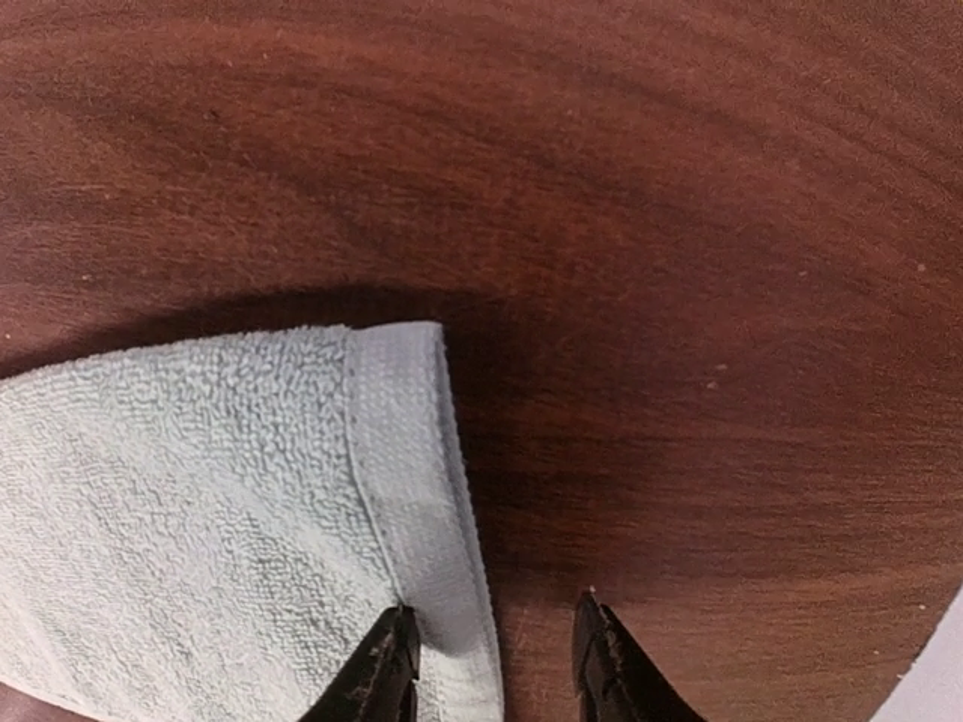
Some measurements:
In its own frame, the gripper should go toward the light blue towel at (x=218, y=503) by 6 cm to the left and 2 cm up.
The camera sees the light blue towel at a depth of 9 cm.
